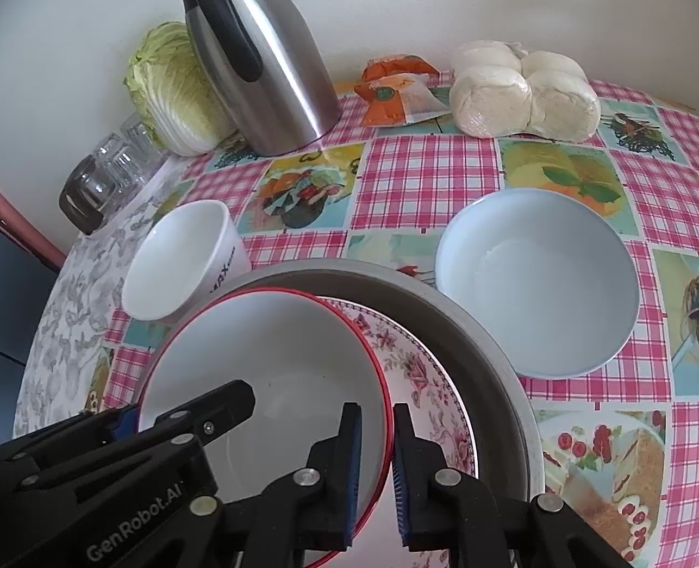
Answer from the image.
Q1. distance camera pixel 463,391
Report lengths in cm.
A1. 13.5 cm

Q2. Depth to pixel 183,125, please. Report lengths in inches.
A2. 14.7 in

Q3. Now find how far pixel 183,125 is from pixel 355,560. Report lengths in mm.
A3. 486 mm

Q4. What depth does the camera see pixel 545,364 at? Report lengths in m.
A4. 0.138 m

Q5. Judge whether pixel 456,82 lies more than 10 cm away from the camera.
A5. Yes

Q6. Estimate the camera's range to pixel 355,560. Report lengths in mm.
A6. 122 mm

